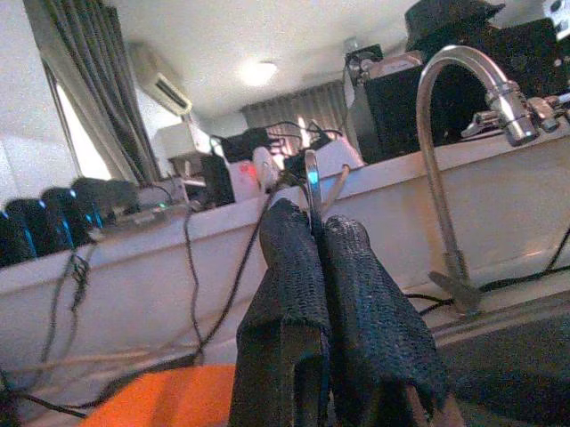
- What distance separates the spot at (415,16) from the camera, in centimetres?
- 65.8 centimetres
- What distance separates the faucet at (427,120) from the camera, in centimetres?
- 45.6 centimetres
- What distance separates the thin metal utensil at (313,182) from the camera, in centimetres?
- 10.4 centimetres
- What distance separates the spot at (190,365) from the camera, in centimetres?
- 49.3 centimetres
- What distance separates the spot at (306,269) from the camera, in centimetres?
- 7.2 centimetres
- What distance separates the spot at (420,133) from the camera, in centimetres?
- 46.7 centimetres
